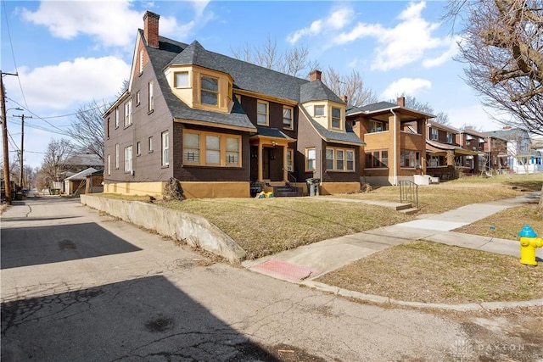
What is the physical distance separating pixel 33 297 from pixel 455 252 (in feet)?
26.0

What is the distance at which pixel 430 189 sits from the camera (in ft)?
67.5

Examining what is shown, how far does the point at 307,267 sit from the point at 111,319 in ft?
11.4

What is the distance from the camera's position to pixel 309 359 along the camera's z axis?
298cm

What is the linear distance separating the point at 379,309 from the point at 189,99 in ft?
44.5

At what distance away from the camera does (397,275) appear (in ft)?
17.1

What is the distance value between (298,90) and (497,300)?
20761 mm

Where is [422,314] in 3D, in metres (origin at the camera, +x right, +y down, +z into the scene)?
(2.02, 1.80, 3.96)

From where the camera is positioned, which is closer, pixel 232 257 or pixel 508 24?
pixel 232 257

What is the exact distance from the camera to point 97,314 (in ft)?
13.4

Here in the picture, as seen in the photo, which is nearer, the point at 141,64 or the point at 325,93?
the point at 141,64

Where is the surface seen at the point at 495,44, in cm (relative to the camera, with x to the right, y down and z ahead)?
(777, -473, 1023)

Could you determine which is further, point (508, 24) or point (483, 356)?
point (508, 24)

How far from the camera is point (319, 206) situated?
37.4ft

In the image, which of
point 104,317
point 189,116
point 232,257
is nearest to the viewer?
point 104,317

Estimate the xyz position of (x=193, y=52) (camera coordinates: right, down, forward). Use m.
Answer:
(-4.03, -6.65, 15.34)

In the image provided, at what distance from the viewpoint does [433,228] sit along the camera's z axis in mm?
9062

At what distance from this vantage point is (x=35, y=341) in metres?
3.34

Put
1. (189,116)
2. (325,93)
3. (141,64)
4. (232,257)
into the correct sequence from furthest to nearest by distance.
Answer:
(325,93), (141,64), (189,116), (232,257)

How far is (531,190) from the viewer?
2191cm

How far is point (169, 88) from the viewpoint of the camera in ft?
49.7

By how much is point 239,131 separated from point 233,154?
4.22 ft

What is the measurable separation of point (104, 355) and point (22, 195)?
46.4 m
